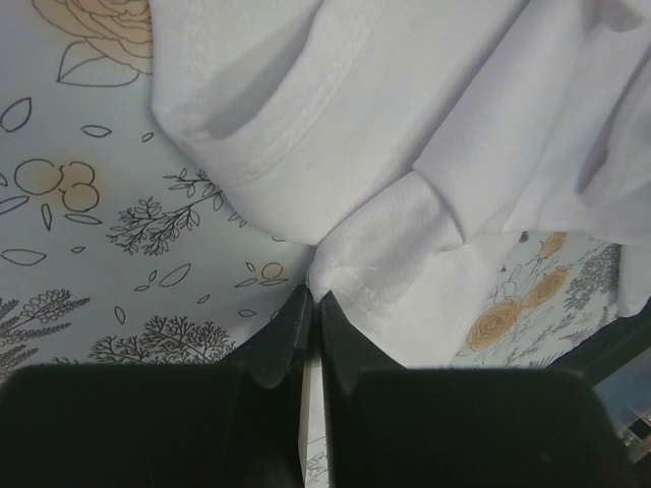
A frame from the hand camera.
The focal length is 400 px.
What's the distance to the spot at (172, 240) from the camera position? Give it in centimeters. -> Looks like 11.6 centimeters.
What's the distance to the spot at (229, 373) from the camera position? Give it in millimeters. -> Looks like 34 millimeters.
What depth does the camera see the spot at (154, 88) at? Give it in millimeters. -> 91 millimeters from the camera.
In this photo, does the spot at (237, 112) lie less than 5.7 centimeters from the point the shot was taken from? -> No.
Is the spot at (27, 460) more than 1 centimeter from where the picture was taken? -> Yes.
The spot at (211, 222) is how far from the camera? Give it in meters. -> Around 0.118 meters.
